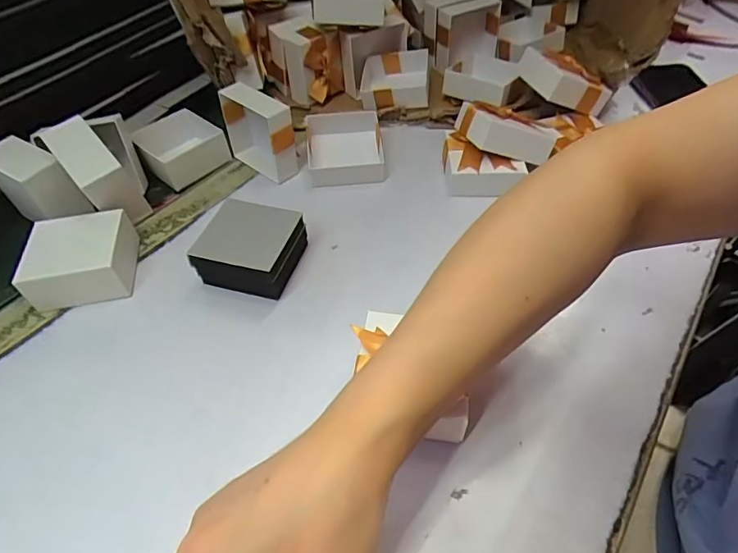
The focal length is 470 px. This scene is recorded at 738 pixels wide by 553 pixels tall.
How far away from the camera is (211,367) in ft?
1.08

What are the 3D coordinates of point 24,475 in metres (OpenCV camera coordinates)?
(-0.201, 0.116, 0.281)

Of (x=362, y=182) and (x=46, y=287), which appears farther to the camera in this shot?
(x=362, y=182)

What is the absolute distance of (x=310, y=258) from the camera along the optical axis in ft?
1.30

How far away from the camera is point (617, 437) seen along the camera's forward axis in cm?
29.2

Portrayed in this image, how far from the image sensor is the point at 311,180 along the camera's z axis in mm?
455

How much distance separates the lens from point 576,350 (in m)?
0.33

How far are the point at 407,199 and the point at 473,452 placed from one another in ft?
0.80

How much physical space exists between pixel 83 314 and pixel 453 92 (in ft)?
1.35

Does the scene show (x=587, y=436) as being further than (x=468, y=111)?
No

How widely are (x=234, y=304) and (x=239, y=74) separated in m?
0.25

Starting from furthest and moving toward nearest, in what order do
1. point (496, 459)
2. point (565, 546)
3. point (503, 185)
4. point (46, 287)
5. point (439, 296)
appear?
point (503, 185), point (46, 287), point (496, 459), point (565, 546), point (439, 296)

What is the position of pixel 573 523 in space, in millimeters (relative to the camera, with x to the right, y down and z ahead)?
(115, 138, 260)

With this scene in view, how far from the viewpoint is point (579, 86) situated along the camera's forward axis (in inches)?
18.06

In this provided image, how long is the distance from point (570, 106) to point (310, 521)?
47.0cm

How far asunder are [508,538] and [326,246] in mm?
252

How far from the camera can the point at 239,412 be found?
0.31 m

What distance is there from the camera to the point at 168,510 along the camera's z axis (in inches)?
10.66

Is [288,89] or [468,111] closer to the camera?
[468,111]

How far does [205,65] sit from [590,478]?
0.47m

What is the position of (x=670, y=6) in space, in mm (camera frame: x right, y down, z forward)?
(288, -258, 445)

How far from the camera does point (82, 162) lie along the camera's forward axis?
370 mm

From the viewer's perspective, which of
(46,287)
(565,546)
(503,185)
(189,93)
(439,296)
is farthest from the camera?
(189,93)
